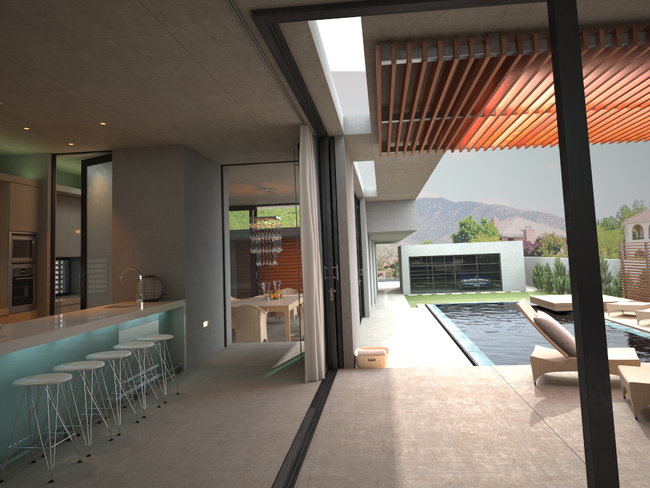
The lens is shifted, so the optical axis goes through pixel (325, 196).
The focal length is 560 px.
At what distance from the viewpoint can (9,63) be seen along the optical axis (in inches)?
169

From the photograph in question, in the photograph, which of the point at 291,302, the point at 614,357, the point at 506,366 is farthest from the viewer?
the point at 291,302

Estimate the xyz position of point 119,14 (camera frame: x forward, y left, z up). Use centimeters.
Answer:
(351, 129, 114)

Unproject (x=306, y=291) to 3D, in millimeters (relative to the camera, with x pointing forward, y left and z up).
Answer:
(6405, 207, -1085)

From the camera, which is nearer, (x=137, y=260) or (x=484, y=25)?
(x=484, y=25)

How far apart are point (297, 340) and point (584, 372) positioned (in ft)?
29.0

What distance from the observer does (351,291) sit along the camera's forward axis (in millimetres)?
7402

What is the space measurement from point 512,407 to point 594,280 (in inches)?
97.7

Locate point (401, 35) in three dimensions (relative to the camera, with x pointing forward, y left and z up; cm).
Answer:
(404, -55, 116)

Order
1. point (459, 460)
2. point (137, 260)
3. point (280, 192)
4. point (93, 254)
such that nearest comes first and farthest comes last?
point (459, 460), point (137, 260), point (93, 254), point (280, 192)

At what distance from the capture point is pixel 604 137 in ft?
23.8

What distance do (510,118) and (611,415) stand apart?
3.87m

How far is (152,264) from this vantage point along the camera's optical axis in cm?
741

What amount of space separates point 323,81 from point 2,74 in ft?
8.64

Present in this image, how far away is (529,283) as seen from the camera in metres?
34.4

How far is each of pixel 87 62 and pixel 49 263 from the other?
4.26 m

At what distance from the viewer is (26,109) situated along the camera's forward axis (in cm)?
555

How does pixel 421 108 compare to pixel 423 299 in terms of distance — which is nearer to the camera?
pixel 421 108

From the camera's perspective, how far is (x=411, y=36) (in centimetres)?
406

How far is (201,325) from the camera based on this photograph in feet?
25.9

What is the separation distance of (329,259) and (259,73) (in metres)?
2.97

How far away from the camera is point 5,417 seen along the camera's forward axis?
4.03 metres

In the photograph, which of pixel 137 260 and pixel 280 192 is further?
pixel 280 192
